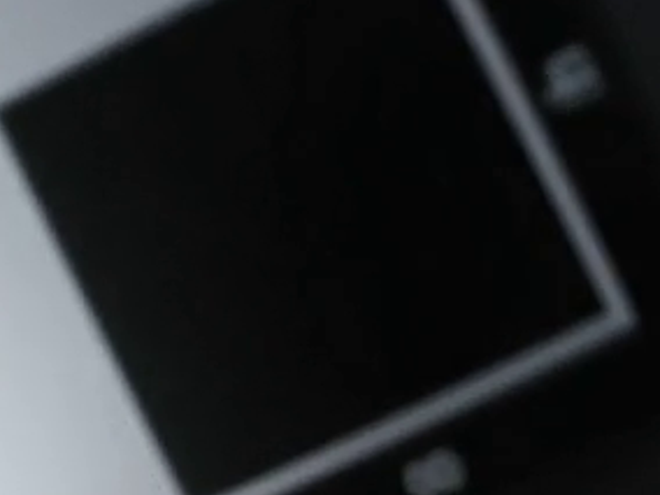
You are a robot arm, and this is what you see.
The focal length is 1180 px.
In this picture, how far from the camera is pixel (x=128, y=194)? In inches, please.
Roughly 3.2 inches.
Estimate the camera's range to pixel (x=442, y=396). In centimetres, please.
Roughly 8.0 centimetres.
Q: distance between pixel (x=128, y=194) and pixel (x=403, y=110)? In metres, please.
Roughly 0.019 metres.
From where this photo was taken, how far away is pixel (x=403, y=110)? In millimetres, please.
Roughly 79 millimetres.
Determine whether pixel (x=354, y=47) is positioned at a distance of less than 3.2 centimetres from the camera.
No.
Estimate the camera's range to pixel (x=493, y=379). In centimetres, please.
Roughly 7.9 centimetres.
